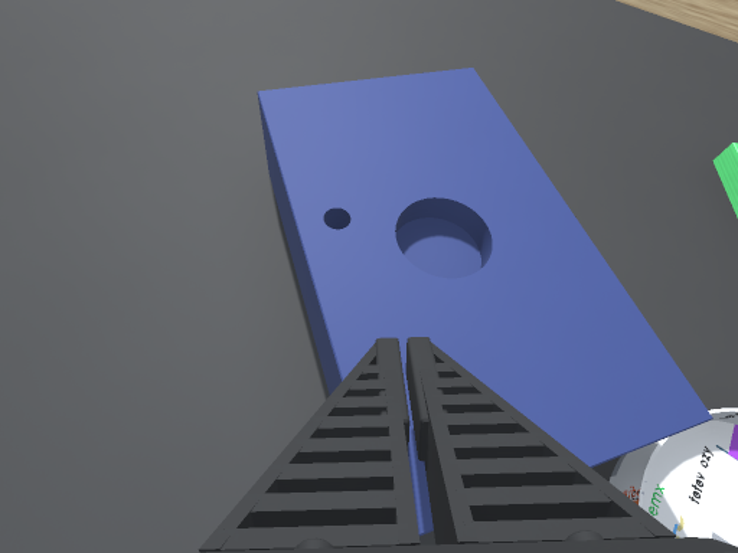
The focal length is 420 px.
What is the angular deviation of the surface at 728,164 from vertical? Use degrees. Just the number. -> 0
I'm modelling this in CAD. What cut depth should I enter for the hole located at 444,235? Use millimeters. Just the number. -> 13
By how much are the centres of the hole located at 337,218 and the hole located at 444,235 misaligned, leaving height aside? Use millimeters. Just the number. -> 42
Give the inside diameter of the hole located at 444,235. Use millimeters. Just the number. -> 39
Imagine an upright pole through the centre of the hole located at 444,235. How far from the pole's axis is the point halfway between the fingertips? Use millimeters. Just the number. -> 61
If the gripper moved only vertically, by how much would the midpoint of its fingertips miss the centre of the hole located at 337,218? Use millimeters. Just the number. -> 65
